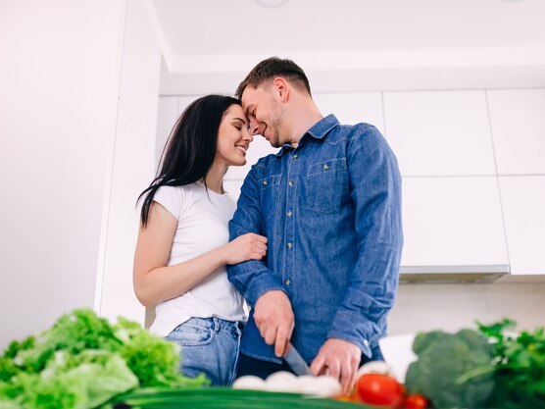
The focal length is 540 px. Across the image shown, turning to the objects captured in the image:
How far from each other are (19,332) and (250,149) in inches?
60.4

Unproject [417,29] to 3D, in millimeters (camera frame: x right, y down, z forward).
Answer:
(675, -815, 2519)

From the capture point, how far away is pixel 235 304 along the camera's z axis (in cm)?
125

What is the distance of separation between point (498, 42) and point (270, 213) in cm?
197

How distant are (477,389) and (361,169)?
66cm

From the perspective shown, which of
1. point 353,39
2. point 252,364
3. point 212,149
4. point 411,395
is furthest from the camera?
point 353,39

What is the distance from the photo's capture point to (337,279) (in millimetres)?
1110

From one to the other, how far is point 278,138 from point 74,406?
971 millimetres

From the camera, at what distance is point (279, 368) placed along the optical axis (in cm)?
110

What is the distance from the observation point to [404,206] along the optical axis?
8.77ft

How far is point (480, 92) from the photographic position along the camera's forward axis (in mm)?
2876

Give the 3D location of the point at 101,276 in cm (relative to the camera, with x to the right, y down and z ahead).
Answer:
(-52, 22, 163)

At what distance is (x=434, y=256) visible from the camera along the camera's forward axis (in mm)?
2603

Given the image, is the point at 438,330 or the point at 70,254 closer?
the point at 438,330

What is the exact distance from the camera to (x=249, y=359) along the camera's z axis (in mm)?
1136

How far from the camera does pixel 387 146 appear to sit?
1.17m

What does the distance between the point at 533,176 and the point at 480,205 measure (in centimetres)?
32

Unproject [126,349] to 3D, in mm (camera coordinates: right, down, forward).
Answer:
(-168, 168, 620)

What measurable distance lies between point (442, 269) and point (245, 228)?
1.62m

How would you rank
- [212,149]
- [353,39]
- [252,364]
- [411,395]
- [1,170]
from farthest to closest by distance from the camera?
[353,39]
[1,170]
[212,149]
[252,364]
[411,395]

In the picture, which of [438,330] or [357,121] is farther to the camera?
[357,121]

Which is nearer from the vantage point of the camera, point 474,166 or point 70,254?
point 70,254

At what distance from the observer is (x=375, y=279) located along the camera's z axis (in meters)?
0.97
